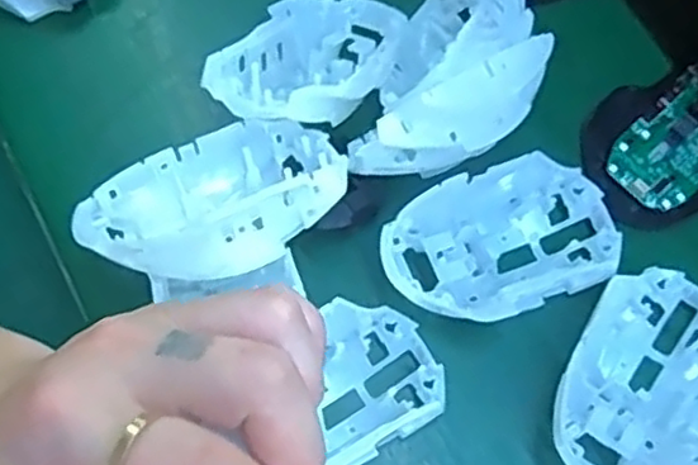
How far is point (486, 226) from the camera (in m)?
0.354
